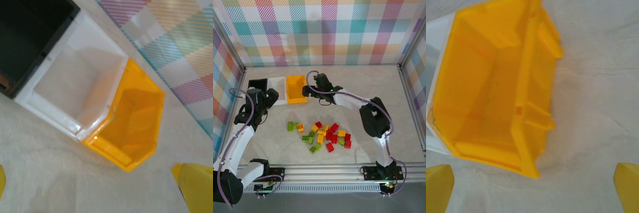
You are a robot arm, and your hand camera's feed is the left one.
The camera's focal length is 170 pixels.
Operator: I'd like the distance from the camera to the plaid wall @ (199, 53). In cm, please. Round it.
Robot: It's 49 cm away.
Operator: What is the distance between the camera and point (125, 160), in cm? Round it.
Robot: Close to 32 cm.
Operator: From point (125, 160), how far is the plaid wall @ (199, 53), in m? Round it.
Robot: It comes to 0.36 m.
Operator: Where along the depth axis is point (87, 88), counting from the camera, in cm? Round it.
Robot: It's about 36 cm away.
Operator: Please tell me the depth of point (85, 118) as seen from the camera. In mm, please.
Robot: The depth is 299 mm.
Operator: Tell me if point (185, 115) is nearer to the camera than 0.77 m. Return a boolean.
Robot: true
